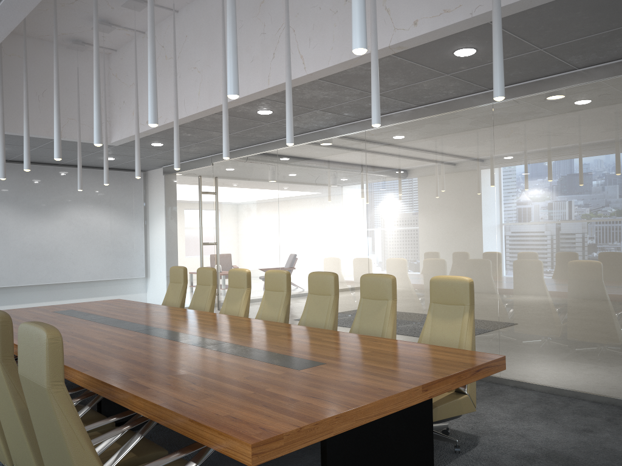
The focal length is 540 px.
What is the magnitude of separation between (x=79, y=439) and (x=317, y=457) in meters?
2.41

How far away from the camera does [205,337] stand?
4.92 metres

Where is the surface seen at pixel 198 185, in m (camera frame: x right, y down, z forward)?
(-2.34, -0.99, 11.18)

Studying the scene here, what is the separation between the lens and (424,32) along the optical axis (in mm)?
4553

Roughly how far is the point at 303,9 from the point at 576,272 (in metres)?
4.02

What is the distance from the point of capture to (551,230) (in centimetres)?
594

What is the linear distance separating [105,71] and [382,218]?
536cm

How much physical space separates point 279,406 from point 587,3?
3689 millimetres

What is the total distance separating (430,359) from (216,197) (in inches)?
297

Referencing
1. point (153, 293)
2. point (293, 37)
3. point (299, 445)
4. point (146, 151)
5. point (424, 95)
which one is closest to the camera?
point (299, 445)

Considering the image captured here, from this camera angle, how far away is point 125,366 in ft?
12.6

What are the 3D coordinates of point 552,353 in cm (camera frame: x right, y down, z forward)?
(267, 133, 595)

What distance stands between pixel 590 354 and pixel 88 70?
8.37m

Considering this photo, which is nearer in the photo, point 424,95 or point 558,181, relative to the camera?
point 558,181

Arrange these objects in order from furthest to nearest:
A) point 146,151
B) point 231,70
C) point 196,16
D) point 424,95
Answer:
point 146,151 → point 196,16 → point 424,95 → point 231,70

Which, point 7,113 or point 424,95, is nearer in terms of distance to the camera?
point 424,95

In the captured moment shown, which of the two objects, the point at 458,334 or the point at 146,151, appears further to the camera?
the point at 146,151

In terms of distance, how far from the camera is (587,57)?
17.4 ft

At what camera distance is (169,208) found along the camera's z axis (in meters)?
12.0

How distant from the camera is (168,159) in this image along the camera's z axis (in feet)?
36.6

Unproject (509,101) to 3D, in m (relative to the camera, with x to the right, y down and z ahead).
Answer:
(2.32, -1.54, 6.28)

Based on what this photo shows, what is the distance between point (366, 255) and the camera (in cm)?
788

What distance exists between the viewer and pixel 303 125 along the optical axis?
8.19 meters
